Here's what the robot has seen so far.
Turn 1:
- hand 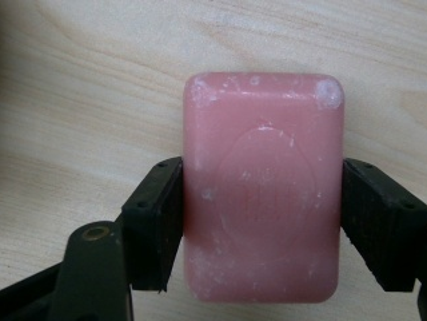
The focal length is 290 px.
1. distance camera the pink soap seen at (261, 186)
Around 8.0 centimetres.
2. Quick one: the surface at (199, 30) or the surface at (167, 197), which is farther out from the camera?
The surface at (199, 30).
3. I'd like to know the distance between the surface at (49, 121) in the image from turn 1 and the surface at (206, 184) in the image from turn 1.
Around 7.9 centimetres.
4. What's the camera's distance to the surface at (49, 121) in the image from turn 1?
Around 12.2 centimetres.
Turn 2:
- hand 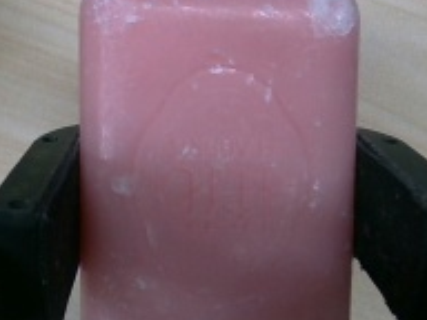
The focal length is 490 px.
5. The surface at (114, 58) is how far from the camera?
Around 7.7 centimetres.
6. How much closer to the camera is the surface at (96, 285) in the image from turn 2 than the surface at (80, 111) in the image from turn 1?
3.7 centimetres.
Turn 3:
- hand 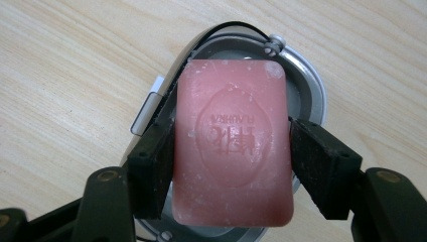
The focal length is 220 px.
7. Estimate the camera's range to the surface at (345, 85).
Around 16.6 centimetres.
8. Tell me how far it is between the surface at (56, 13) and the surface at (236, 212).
Around 18.5 centimetres.
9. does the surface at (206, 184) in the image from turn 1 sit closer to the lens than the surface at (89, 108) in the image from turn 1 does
Yes.
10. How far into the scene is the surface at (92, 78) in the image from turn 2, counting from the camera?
Around 7.8 centimetres.
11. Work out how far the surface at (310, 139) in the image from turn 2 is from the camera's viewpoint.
Around 8.3 centimetres.
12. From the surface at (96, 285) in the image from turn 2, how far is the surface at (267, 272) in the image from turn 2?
Around 3.0 centimetres.
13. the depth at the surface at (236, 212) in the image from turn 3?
Around 8.1 centimetres.
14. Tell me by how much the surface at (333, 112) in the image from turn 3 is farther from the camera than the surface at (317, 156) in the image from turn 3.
Around 9.3 centimetres.
